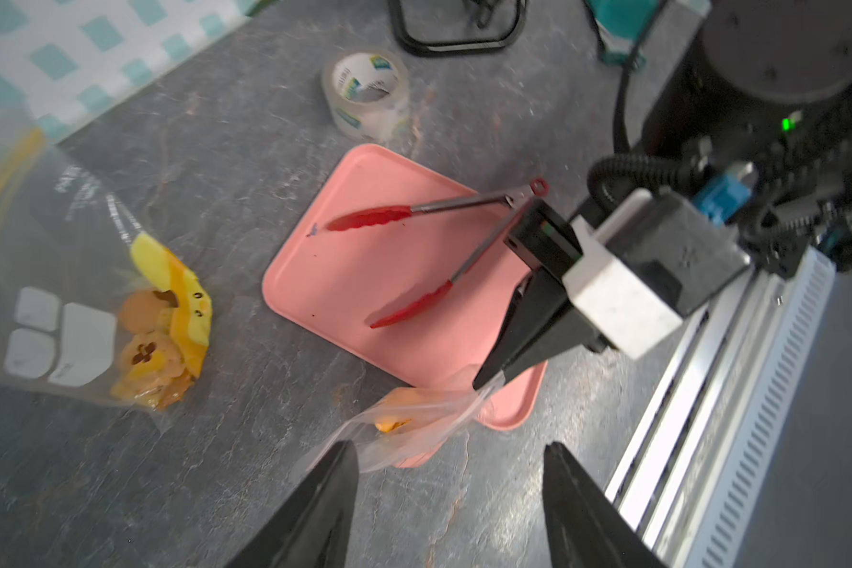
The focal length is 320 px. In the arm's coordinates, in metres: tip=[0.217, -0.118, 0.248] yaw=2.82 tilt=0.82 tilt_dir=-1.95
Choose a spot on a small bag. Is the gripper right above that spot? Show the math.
Small bag: pixel (411, 423)
Where the gripper would land: (437, 432)
Gap right in the image ≈ -0.015 m
Gap up in the image ≈ 0.004 m
Image right, in the arm's axes = (cos(yaw), sin(yaw)) = (cos(2.82), sin(2.82)) = (-0.949, 0.316)
Image up, in the arm's axes = (-sin(yaw), cos(yaw)) = (-0.316, -0.949)
Move = gap right × image right + gap up × image up = -0.015 × (-0.949, 0.316) + 0.004 × (-0.316, -0.949) = (0.013, -0.009) m
New position = tip + move = (0.217, -0.118) + (0.013, -0.009) = (0.230, -0.127) m
Length of the move = √(0.013² + (-0.009)²) = 0.016 m
Lined up (within 0.02 m)? 0.016 < 0.02, so yes
